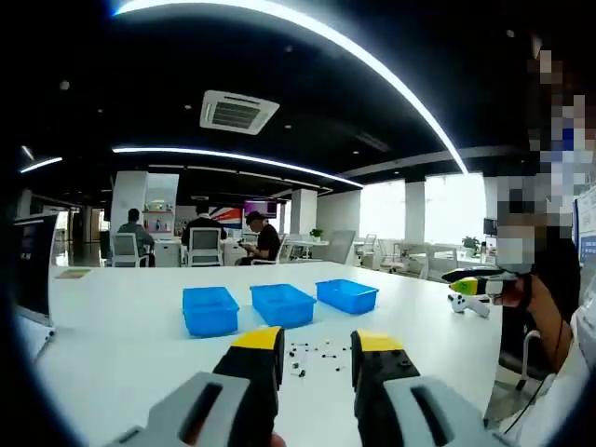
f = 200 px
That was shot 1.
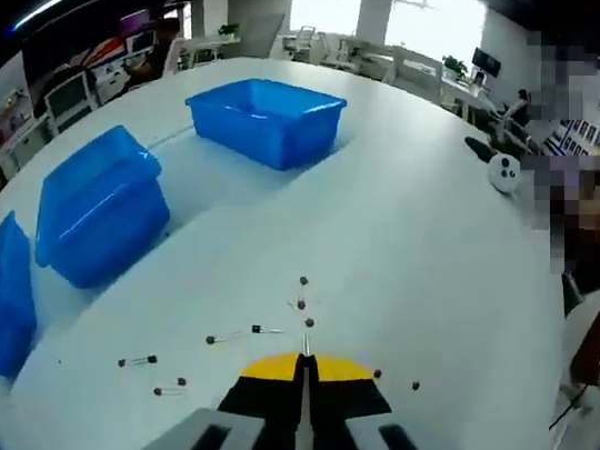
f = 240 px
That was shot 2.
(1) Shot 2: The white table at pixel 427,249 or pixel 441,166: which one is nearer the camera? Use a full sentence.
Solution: Of the white table at pixel 427,249 and pixel 441,166, the lower depth value goes to the white table at pixel 427,249.
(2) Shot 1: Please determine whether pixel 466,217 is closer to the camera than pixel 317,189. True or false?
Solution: True.
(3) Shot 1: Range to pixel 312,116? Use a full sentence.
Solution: The estimated depth of pixel 312,116 from the camera is 2.40 m.
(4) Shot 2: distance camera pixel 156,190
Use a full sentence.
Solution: The distance between the camera and pixel 156,190 comes out to 0.15 m.
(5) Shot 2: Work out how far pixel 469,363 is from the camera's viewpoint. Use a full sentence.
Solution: The image puts pixel 469,363 at a depth of 0.11 m.
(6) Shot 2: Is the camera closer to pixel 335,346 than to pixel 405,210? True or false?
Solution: True.
